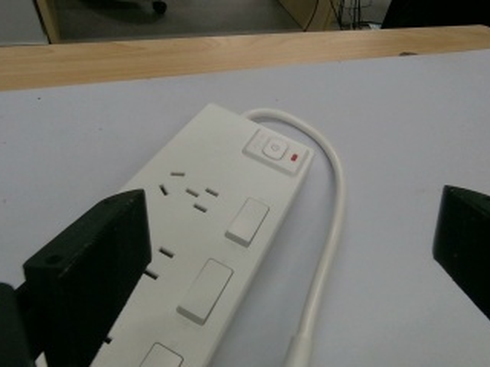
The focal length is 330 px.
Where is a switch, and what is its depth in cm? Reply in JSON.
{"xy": [195, 308], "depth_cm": 14.8}
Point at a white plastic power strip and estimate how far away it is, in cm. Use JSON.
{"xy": [219, 181], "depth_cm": 19.8}
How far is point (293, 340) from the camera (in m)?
0.149
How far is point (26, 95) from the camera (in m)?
0.246
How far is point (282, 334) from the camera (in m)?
0.174
